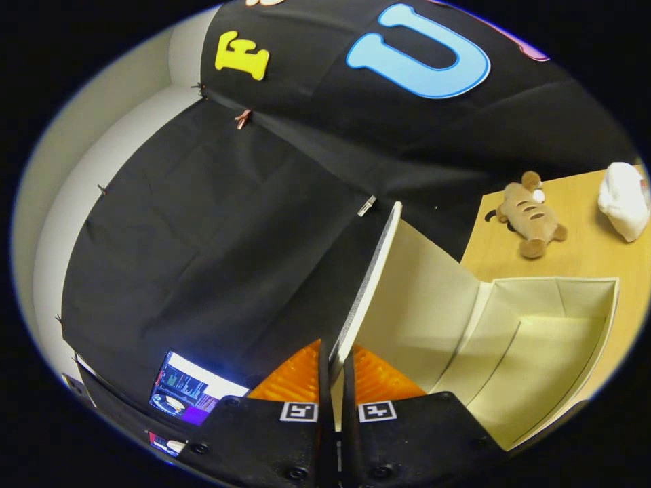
**The lit screen at (191, 390) is how far from the camera? Answer in cm. Round it. Write numbers in words.**
Fifty-five centimetres

**Compute the depth of the point at (230, 348) in camera coordinates. Answer in cm. Round it. Write numbers in words.**
Sixty-nine centimetres

**How far are the lit screen at (191, 390) and the point at (202, 271) from each other? Answer in cm. Round it. Write numbers in words.**
Fifty-five centimetres

**For the point at (293, 196) and the point at (473, 108), which is farther from the camera?**
The point at (293, 196)

**Which is the more distant of the point at (319, 141) and the point at (202, 271)?**
The point at (319, 141)

**How far does the point at (200, 110) lie from the point of view of this shot? Answer in cm. Round it. Write numbers in words.**
Eighty-three centimetres

**Please tell me the depth of the point at (238, 184) as seen from the camera. Answer in cm. Round it. Write numbers in words.**
Eighty-one centimetres

